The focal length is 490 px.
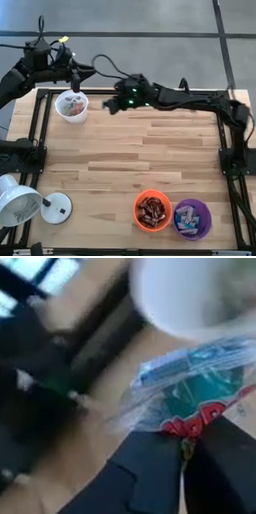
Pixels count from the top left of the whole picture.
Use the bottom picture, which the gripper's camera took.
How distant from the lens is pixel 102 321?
52.3 cm

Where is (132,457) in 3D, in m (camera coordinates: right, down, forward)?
(0.001, 0.011, 0.078)

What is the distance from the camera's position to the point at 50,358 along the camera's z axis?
519mm

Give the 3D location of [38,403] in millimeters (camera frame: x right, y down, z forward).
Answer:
(-93, 18, 514)

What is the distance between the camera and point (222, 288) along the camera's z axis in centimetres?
39.0

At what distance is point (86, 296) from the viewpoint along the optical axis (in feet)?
1.90

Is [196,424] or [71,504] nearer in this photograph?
[71,504]

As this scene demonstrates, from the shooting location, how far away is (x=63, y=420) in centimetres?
52.0

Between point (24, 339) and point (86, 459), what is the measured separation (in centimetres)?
18.8

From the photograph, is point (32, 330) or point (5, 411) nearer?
point (5, 411)

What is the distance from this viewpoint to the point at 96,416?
49.1cm

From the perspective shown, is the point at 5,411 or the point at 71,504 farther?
the point at 5,411

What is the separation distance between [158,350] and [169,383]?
0.37 m

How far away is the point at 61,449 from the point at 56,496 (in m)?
0.05

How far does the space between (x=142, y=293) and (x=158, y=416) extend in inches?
9.97

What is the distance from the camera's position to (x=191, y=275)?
0.37m

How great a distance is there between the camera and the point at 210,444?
83 millimetres
